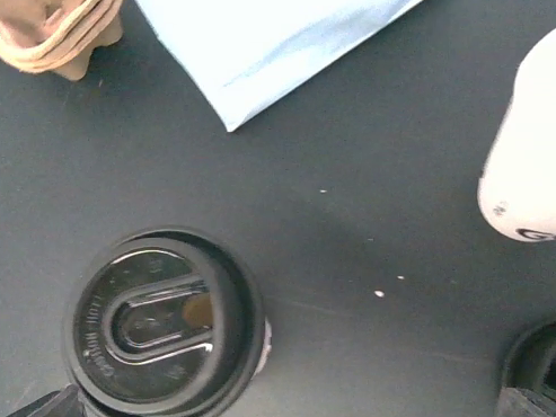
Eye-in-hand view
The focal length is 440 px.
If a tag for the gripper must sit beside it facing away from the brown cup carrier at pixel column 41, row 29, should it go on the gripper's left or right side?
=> right
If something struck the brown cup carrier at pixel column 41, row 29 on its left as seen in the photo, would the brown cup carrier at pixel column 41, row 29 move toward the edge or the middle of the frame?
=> the middle
